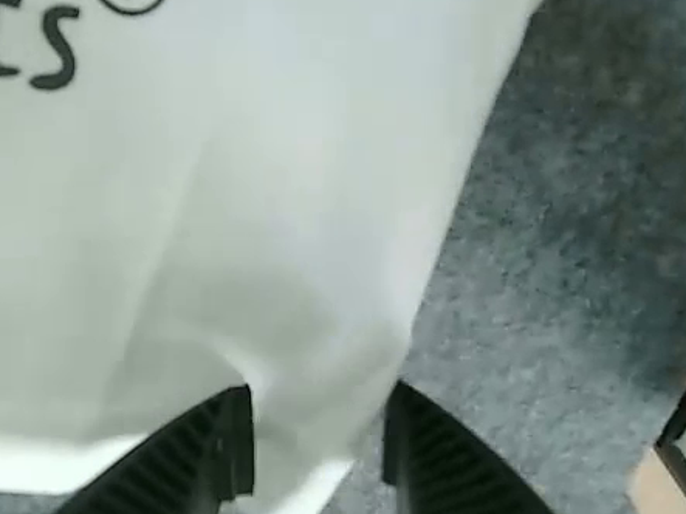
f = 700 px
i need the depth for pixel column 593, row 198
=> Around 16.8 cm.
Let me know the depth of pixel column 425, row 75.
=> Around 13.3 cm.
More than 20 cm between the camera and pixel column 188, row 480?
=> No.
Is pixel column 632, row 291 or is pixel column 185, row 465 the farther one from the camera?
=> Pixel column 632, row 291.
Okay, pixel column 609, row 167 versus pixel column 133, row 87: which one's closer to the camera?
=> Pixel column 133, row 87.
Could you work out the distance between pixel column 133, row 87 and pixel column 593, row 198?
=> Around 10.6 cm.
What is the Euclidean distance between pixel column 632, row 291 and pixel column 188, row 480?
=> Around 13.4 cm.
